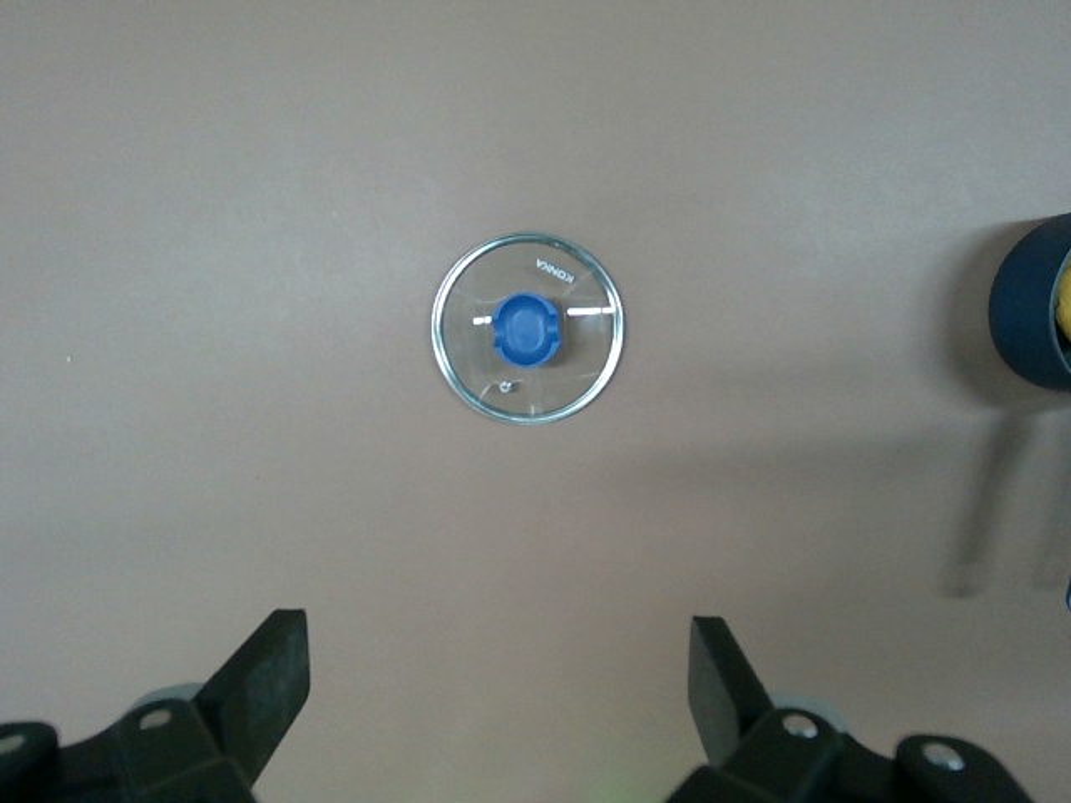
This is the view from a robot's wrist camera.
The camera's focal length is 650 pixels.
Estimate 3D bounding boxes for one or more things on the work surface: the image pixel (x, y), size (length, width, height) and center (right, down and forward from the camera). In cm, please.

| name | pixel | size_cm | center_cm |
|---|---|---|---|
| round glass lid | [527, 327] | [16.8, 16.7, 5.6] | [-0.7, -6.2, 56.6] |

